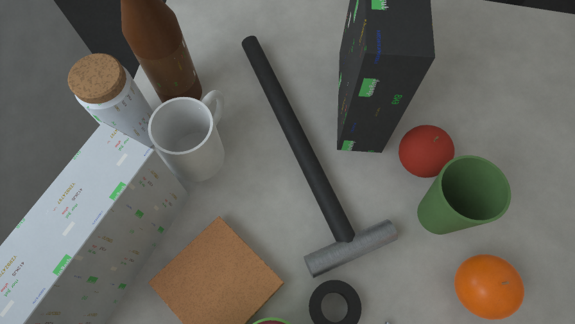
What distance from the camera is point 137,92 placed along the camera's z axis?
0.45 meters

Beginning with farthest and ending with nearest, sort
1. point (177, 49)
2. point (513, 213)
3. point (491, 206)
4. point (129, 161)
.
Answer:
point (513, 213)
point (177, 49)
point (491, 206)
point (129, 161)

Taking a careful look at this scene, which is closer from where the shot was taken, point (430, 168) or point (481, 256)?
point (481, 256)

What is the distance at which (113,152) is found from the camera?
360mm

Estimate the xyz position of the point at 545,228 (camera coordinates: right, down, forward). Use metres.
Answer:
(0.318, 0.082, 0.484)

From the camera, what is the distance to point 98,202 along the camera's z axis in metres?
0.34

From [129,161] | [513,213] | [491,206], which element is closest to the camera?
[129,161]

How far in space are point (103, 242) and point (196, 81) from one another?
25.1 centimetres

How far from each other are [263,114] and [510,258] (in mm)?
359

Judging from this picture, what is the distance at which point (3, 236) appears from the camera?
84.7cm

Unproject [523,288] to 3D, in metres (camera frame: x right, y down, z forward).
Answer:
(0.245, 0.132, 0.407)

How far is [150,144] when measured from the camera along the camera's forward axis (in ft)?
1.69

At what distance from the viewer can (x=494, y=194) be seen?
413 millimetres

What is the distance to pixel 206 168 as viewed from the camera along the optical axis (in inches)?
18.86

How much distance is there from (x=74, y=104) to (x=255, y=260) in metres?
0.79

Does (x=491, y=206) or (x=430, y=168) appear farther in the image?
(x=430, y=168)

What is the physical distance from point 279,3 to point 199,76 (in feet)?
0.58

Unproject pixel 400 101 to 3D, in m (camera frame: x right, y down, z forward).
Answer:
(0.116, -0.061, 0.401)

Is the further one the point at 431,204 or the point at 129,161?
the point at 431,204

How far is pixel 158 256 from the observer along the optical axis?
1.542 feet

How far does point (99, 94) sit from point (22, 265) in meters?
0.17

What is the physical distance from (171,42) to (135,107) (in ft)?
0.28

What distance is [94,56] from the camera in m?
0.41
